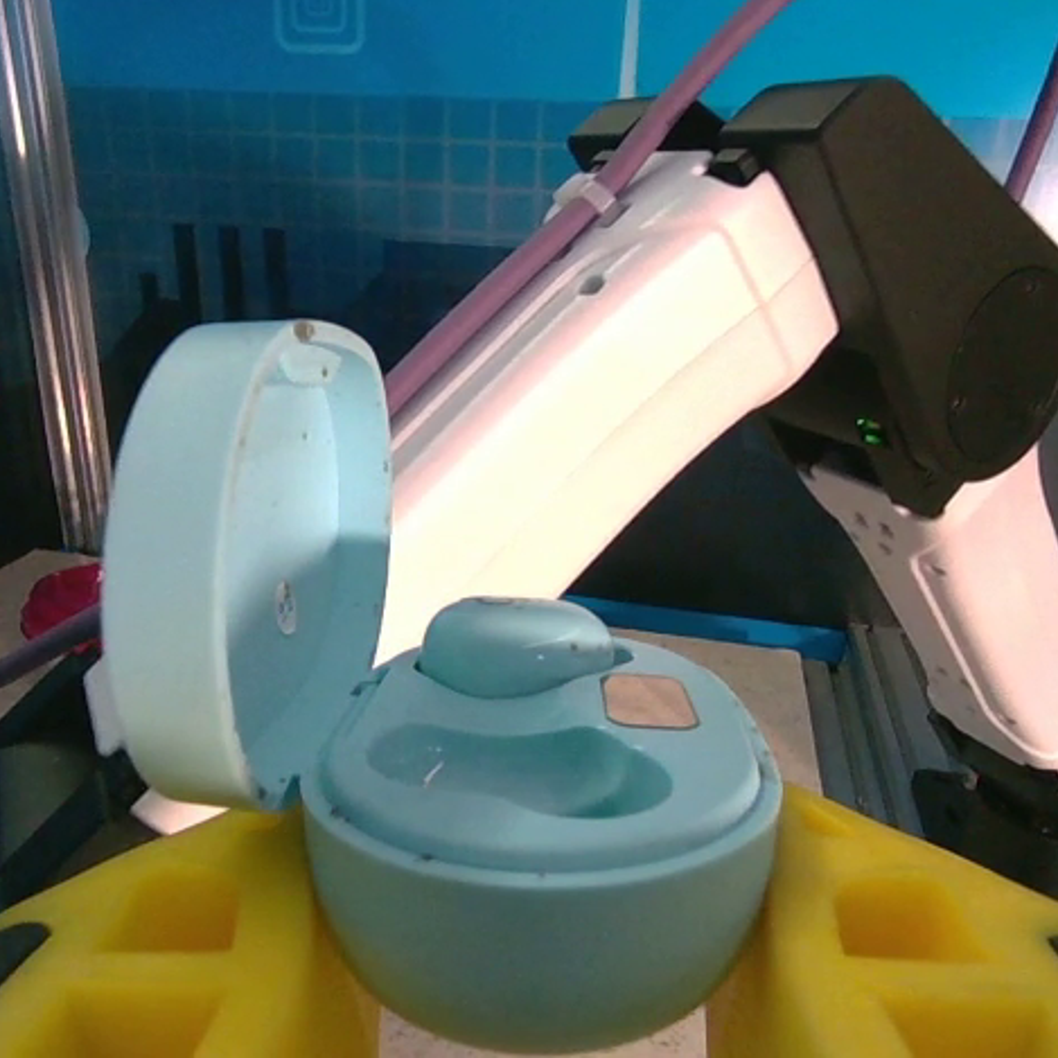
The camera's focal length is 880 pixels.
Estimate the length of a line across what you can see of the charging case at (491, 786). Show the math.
Real span ≈ 6.2 cm
Endpoints: (125, 438), (709, 992)
Span in pixels = √((709 - 125)² + (992 - 438)²) = 805 px
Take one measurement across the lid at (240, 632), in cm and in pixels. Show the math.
Real span ≈ 3.9 cm
Endpoints: (229, 804), (261, 322)
Span in pixels = √((261 - 229)² + (804 - 322)²) = 483 px
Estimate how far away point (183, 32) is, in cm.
70.4
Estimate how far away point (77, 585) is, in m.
0.51
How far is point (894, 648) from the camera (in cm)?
71.0
